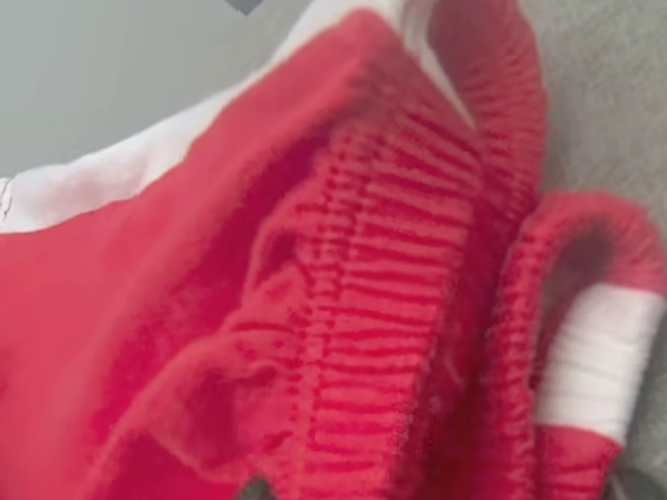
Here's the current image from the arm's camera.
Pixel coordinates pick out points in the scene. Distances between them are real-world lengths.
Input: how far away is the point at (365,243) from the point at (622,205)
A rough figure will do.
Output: 3 cm
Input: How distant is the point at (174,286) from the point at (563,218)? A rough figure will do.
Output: 6 cm
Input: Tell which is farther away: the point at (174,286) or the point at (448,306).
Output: the point at (174,286)
